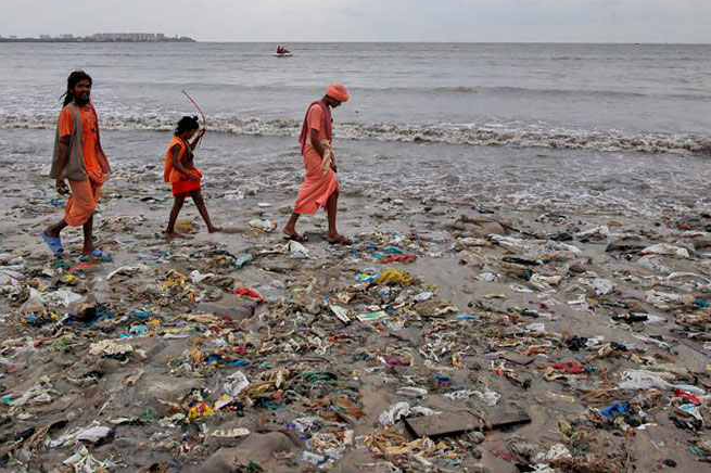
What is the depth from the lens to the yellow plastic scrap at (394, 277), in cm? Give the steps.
Edge pixels: (374, 279), (415, 278)
Physical size across the view ≈ 37.2 cm
Apparent size = sqrt((415 - 374)^2 + (279 - 278)^2) = 41 px
Focal length ≈ 570 px
Depth = focal length * physical size / apparent size = 570 * 37.2 / 41 = 517.2 cm
